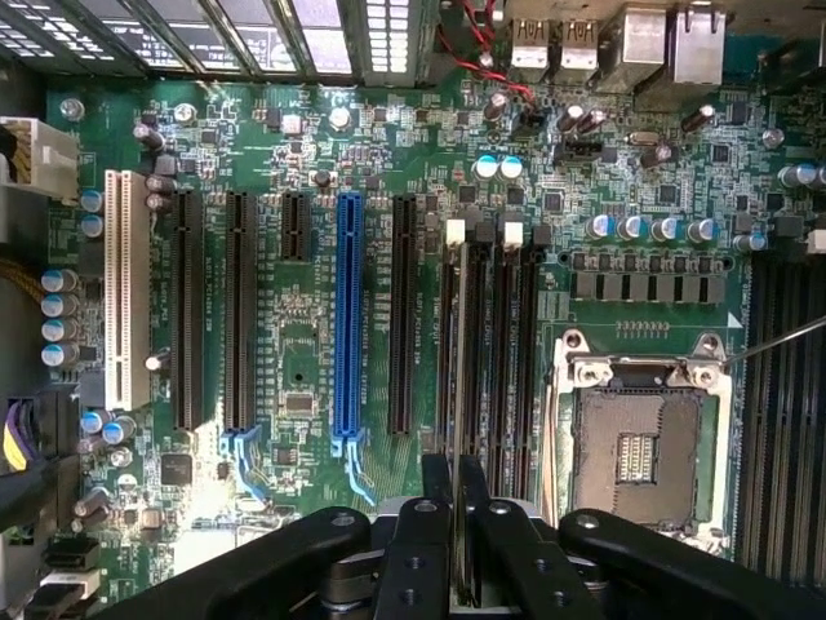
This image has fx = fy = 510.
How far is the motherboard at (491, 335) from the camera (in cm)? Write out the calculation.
True span ≈ 26.6 cm
Opposite edges: (71, 339), (745, 333)
Span in the image = √((745 − 71)² + (339 − 333)²) = 674 px
Distance from the camera = focal length × true span / span in the image = 510 × 26.6 / 674 = 20.1 cm
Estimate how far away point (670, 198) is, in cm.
19.9
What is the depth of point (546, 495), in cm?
20.2
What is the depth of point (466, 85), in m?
0.195
